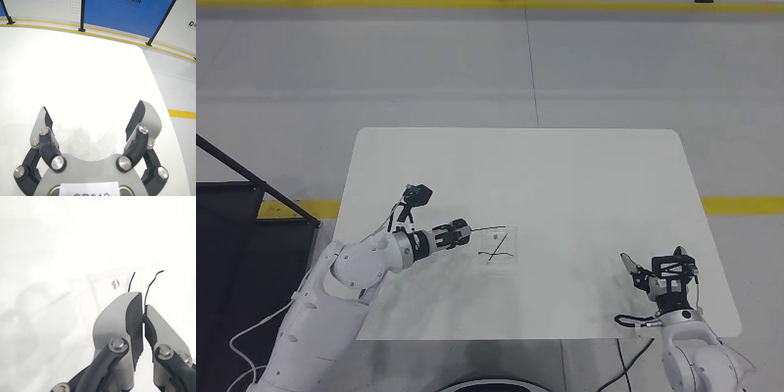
Guess how far the surface at (76,334) is from the lens. Answer in centimeters. ~19.6 centimetres.
How far away does the sheet at (105,289) sit from the point where this was shot, in centimeters? ~22.5 centimetres.
How far would I have to move to get from the sheet at (105,289) to the surface at (51,282) in a straight line, in centimeters? ~6.7 centimetres.
